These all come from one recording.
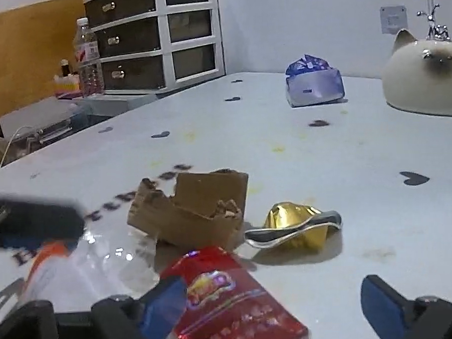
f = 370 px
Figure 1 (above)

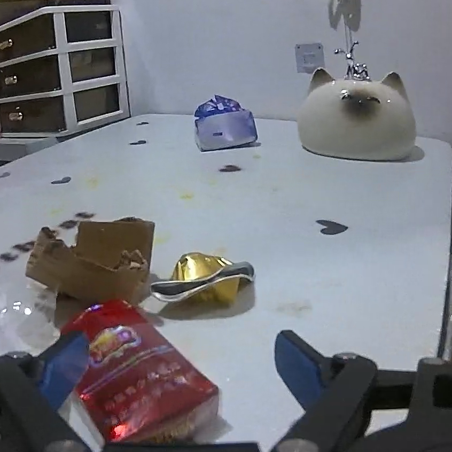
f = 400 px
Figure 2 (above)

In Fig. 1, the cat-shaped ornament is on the right.
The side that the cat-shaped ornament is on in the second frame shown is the right.
